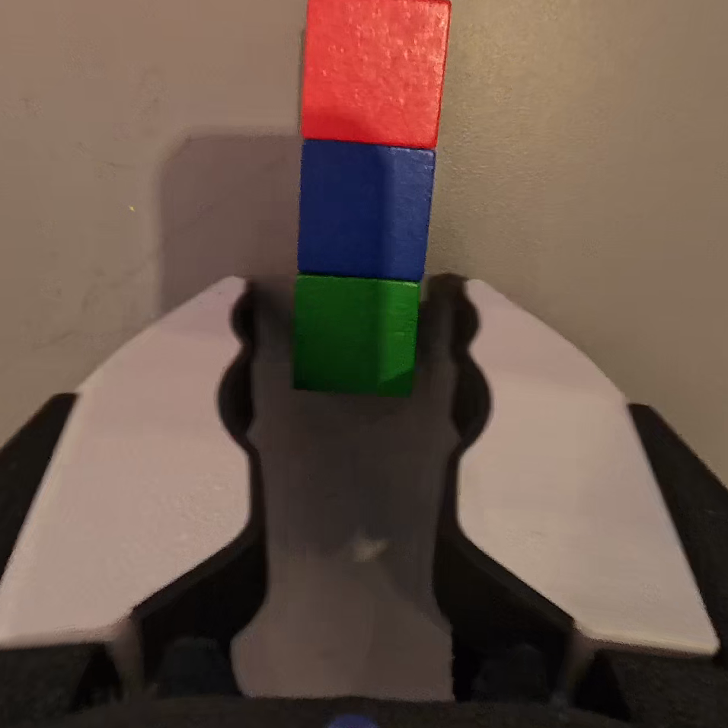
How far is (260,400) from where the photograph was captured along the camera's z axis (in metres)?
0.158

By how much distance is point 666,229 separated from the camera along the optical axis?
0.459 ft

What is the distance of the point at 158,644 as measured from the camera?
6.7cm

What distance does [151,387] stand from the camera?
0.309 feet

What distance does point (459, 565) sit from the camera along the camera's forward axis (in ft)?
0.238

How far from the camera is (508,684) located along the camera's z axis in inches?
2.35

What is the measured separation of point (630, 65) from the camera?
0.128m
